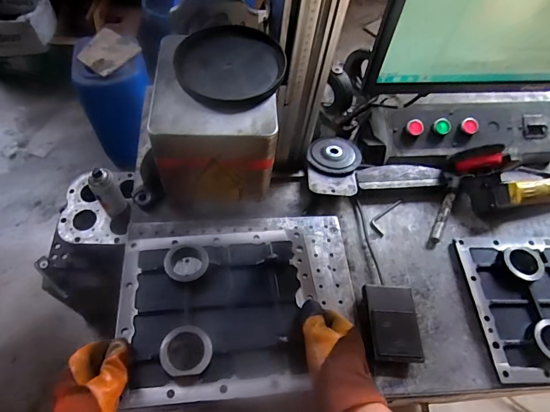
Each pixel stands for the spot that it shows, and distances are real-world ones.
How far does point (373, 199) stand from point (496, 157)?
197 millimetres

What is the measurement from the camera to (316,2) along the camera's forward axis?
0.409m

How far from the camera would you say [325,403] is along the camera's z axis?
0.369 metres

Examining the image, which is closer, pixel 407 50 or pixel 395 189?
pixel 407 50

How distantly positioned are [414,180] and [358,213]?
0.375 ft

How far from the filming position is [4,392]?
106.8 centimetres

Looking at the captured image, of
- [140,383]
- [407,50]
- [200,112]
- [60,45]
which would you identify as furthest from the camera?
[60,45]

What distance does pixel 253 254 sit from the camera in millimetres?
503

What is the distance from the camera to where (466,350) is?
21.46 inches

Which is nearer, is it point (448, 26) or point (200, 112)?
point (200, 112)

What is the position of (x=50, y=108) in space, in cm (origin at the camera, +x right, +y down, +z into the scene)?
(-105.6, -45.6, 165.4)

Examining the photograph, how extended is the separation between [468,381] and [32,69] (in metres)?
2.063

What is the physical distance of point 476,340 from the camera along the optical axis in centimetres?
55.1

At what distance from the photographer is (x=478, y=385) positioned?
1.714 ft

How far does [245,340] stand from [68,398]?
19.1 centimetres

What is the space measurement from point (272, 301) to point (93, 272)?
0.768 m

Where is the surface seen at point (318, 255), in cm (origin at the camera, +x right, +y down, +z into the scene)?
(6.7, 7.7, 58.6)

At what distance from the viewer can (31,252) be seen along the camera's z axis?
4.242 feet

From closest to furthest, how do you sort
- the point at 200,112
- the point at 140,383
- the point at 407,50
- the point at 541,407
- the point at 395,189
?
the point at 200,112 < the point at 140,383 < the point at 407,50 < the point at 395,189 < the point at 541,407

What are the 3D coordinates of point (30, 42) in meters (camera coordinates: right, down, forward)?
(-1.120, -0.753, 1.609)

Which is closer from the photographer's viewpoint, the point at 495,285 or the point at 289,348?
the point at 289,348

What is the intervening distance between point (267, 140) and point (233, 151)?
2.7 cm

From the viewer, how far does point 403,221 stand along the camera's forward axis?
25.30 inches
